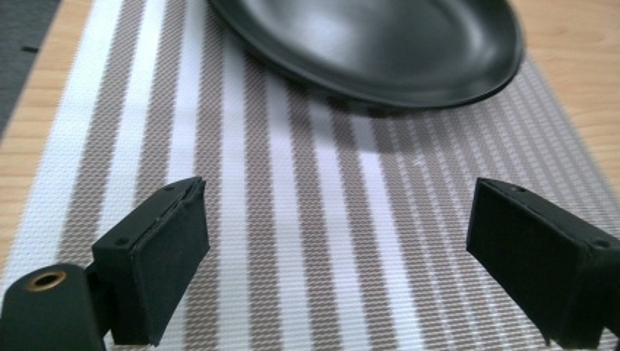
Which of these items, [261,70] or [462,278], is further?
[261,70]

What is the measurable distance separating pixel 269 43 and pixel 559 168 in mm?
190

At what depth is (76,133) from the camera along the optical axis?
0.14 meters

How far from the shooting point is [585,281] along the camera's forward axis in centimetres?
6.2

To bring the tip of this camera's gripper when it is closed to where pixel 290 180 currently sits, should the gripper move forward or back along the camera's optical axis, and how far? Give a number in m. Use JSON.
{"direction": "forward", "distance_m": 0.034}

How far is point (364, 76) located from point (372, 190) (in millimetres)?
73

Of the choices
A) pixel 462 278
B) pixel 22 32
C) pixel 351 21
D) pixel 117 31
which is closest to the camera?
pixel 462 278

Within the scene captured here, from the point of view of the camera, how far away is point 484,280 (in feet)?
0.47

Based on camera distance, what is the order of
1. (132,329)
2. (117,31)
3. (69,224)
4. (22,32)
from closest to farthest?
(132,329)
(69,224)
(117,31)
(22,32)

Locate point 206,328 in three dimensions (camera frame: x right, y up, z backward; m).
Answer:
(-0.037, -0.054, -0.112)

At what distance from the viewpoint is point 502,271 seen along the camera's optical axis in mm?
83

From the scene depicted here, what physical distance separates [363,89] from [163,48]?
0.11 meters

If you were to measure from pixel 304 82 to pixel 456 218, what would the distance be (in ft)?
0.33

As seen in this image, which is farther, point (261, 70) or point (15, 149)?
point (261, 70)

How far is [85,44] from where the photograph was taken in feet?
0.53

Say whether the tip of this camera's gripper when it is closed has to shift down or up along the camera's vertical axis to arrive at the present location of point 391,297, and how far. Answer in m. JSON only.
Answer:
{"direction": "down", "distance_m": 0.043}

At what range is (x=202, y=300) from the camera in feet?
0.38

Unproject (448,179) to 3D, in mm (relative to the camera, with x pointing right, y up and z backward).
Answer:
(73, -2, -169)

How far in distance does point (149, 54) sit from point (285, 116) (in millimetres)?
79

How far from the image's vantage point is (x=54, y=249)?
113mm

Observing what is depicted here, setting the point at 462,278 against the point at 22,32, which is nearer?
the point at 462,278

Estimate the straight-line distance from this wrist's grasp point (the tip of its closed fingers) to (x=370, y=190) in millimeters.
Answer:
46

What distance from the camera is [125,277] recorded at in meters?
0.06

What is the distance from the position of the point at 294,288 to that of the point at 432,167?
9.8 cm

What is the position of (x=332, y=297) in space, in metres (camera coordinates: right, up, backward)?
(0.009, -0.049, -0.126)

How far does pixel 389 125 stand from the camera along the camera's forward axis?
178 millimetres

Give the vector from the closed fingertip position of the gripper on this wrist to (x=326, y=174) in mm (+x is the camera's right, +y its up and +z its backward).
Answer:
(-2, 8, -40)
